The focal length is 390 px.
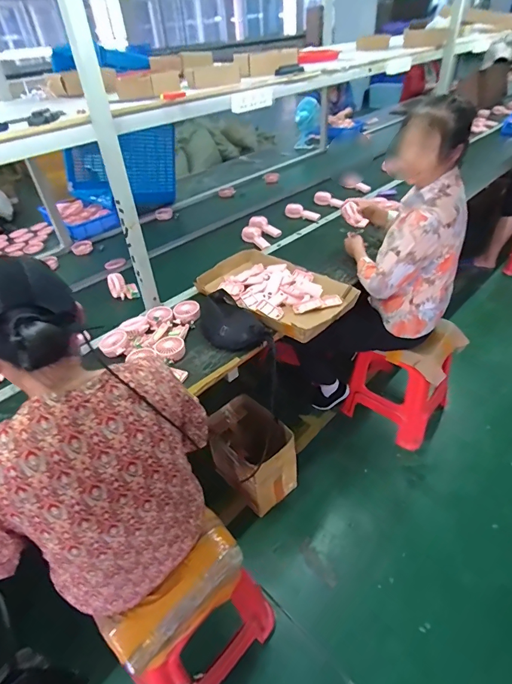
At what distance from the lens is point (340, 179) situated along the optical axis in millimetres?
1927

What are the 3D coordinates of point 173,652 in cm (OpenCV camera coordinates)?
(-18.3, 69.2, 86.8)

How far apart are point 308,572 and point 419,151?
53.63 inches

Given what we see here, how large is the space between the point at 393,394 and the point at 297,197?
106.4 cm

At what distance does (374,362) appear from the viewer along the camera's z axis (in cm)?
192.5

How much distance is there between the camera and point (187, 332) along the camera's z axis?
1.229m

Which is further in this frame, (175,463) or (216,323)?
(216,323)

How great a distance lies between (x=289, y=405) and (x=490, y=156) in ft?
5.545

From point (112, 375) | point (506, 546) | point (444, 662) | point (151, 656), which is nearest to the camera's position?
point (112, 375)

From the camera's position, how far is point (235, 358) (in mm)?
1122

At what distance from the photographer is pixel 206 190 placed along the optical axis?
2.089 meters

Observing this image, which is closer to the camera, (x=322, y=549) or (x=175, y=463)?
(x=175, y=463)

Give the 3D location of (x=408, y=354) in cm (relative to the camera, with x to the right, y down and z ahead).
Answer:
(55.0, 4.6, 140.6)

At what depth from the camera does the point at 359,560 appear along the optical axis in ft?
4.375

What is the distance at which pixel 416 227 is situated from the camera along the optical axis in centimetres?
109.5

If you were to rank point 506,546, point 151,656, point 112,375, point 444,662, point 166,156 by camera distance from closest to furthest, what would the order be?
point 112,375 < point 151,656 < point 444,662 < point 506,546 < point 166,156

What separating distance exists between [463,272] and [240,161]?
1491 mm

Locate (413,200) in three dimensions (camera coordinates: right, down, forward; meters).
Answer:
(0.471, -0.422, 1.166)

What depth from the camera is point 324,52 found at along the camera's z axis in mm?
1518

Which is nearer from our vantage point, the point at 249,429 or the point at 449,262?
the point at 449,262

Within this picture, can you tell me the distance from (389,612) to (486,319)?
1.448m

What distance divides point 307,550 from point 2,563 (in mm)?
1024

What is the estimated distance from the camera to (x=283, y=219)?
5.879 ft
